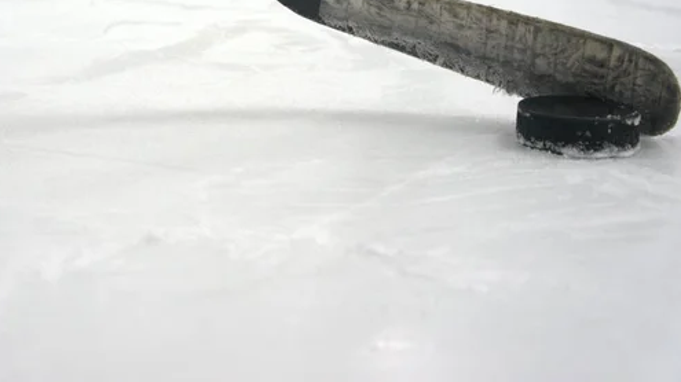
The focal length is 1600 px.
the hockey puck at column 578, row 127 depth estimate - 99.6 centimeters.
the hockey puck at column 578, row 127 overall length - 7.6 centimeters.
